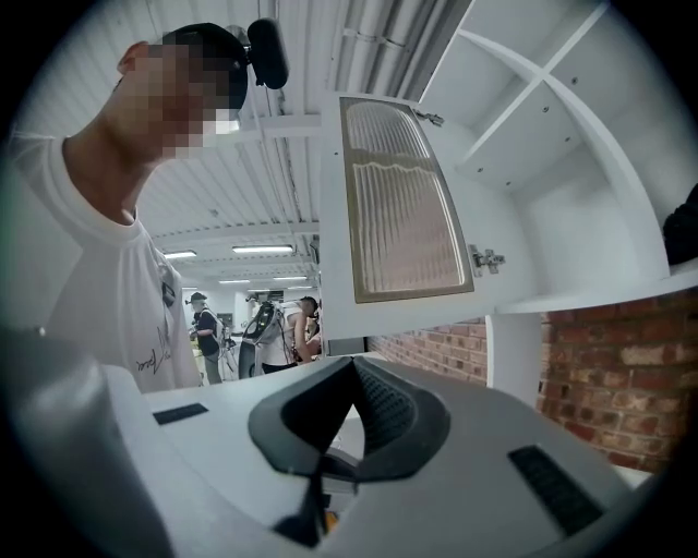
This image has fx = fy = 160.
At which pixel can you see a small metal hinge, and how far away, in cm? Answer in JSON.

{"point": [486, 258], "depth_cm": 26.7}

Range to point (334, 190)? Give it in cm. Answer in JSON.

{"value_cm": 25.4}

